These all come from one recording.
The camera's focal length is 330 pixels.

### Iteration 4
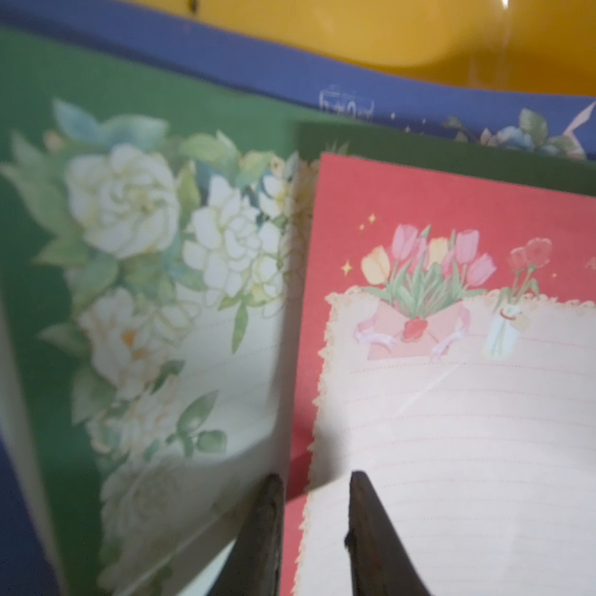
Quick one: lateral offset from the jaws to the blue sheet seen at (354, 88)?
I need to move sideways to line up with the blue sheet seen at (354, 88), and the move is 0.009 metres to the right.
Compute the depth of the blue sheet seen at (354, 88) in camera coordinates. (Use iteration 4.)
The image puts the blue sheet seen at (354, 88) at a depth of 0.073 metres.

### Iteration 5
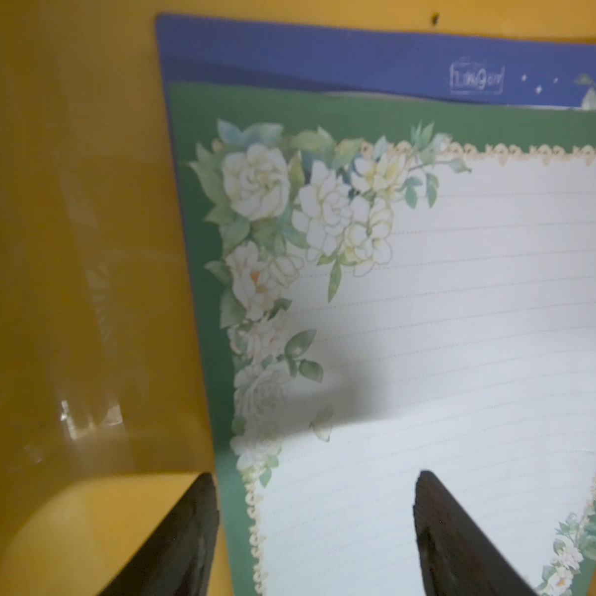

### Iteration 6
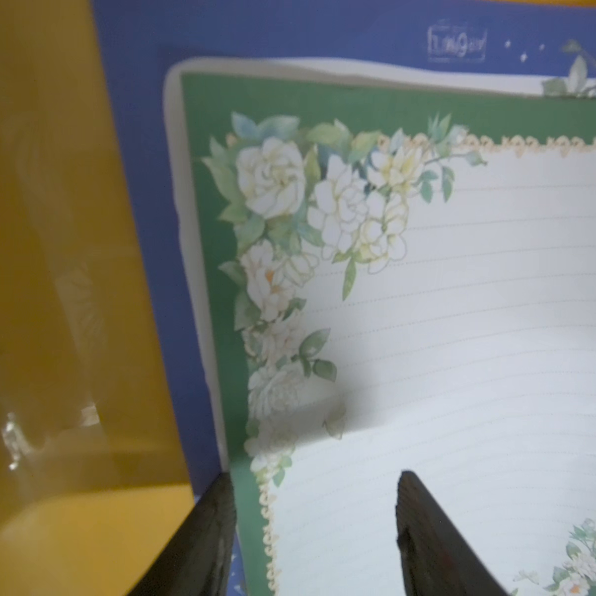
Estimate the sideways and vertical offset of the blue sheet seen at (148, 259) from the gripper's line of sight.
The gripper is lined up with the blue sheet seen at (148, 259) once it moves 0.036 metres to the left and 0.062 metres up.
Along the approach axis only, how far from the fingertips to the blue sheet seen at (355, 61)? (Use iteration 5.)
The forward distance from the fingertips along the approach axis to the blue sheet seen at (355, 61) is 0.028 metres.
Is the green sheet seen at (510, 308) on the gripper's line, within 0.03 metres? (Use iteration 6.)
no
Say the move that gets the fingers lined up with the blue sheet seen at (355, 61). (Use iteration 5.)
The gripper is lined up with the blue sheet seen at (355, 61) once it moves 0.009 metres to the right and 0.098 metres up.
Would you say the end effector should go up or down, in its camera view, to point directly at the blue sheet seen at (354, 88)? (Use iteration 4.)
Pointing the TCP at the blue sheet seen at (354, 88) means moving it in the image up.
